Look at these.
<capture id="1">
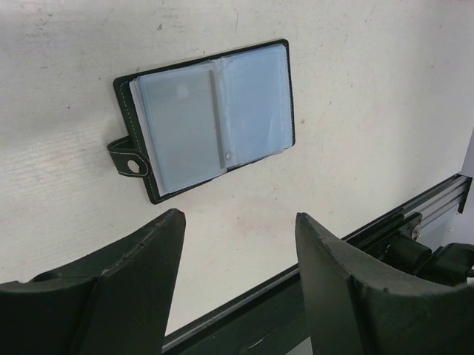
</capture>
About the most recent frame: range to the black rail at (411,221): 23 inches
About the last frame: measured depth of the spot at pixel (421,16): 16 inches
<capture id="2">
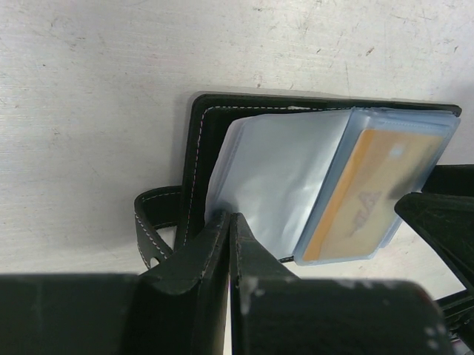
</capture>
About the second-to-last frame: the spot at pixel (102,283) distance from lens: 3 inches
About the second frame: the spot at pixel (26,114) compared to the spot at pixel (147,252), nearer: the spot at pixel (26,114)
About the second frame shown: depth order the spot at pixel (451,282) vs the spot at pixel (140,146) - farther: the spot at pixel (451,282)
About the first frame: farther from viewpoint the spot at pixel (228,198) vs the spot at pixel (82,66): the spot at pixel (228,198)
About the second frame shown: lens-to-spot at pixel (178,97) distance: 4 inches
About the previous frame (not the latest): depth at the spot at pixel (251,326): 16 inches
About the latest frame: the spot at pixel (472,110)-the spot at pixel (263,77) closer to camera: the spot at pixel (263,77)
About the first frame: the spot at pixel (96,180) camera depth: 9 inches
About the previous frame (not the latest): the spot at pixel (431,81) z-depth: 18 inches
